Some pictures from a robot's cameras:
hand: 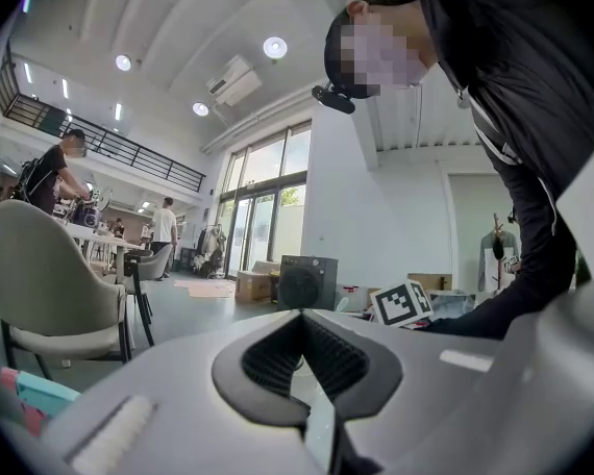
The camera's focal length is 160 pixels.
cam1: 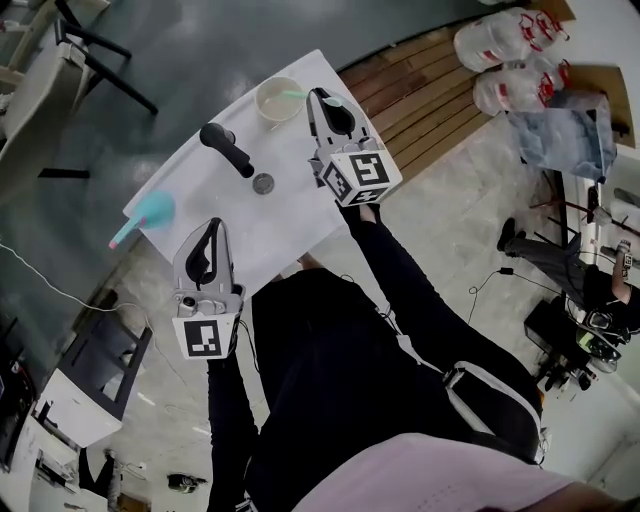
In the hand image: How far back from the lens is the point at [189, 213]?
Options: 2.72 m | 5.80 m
5.80 m
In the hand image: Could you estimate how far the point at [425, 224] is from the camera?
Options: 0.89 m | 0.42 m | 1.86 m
1.86 m
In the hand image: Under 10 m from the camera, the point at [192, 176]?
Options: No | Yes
Yes
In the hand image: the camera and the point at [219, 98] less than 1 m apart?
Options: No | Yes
No
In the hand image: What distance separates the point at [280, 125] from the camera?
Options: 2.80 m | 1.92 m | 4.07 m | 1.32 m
4.07 m
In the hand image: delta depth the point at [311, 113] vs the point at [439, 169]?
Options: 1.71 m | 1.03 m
1.71 m
